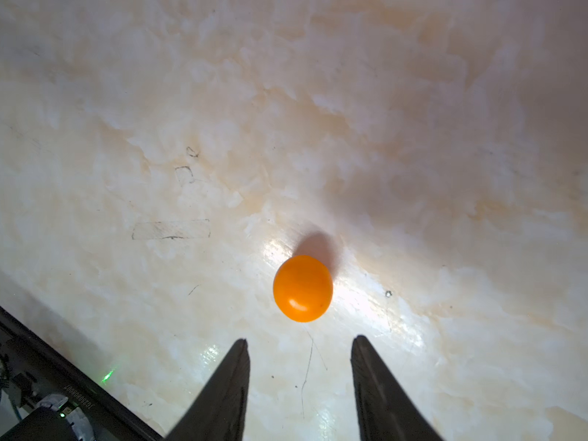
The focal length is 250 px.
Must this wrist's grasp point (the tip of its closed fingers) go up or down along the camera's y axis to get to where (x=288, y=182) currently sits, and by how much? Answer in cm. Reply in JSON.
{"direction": "up", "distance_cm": 6.8}

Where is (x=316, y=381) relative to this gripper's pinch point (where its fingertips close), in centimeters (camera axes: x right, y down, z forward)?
(1.3, 5.5, 7.4)

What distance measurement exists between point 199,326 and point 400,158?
0.576 ft

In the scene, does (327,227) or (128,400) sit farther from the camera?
(128,400)

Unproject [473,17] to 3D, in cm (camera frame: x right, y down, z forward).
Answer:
(7.7, -8.1, 10.0)

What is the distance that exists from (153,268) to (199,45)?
0.482 feet

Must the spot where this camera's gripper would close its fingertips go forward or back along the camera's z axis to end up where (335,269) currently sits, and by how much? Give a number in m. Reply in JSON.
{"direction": "forward", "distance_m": 0.051}

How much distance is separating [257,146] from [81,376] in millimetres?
284

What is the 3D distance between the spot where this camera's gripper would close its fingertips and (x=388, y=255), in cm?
7.0

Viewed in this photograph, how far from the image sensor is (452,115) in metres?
0.11

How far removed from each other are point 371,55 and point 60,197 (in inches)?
9.75

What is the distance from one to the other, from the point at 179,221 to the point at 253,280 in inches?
2.51

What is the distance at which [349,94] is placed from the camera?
0.12m

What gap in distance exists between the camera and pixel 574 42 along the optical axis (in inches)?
3.66

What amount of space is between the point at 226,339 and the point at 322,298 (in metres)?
0.10

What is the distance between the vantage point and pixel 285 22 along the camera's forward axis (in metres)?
0.12

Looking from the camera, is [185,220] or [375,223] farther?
[185,220]

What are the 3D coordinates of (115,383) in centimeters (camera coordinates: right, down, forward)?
(-16.5, 14.1, 24.0)

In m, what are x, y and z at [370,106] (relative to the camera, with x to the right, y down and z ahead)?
(0.038, -0.053, 0.121)

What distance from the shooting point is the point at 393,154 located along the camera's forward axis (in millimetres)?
123

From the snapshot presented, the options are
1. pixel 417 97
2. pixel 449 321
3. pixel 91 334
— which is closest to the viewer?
pixel 417 97

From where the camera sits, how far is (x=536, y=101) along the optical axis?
3.97 inches

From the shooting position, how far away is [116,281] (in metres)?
0.21

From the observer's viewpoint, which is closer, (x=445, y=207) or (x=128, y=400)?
(x=445, y=207)

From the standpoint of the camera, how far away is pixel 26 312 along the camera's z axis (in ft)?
0.85

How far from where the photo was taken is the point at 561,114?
3.91 inches

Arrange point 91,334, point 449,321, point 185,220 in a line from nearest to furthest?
point 449,321 → point 185,220 → point 91,334
